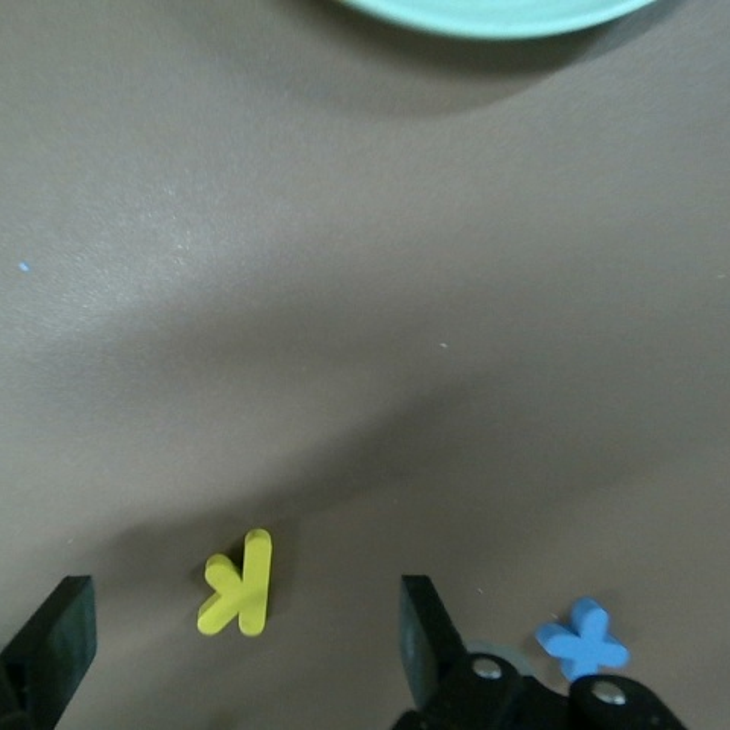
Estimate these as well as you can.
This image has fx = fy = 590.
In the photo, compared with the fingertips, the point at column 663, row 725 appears lower.
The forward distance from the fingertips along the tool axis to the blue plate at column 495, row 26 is 23 mm.
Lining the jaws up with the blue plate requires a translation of 73 mm right and 163 mm up.
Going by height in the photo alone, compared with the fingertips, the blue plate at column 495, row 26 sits higher.
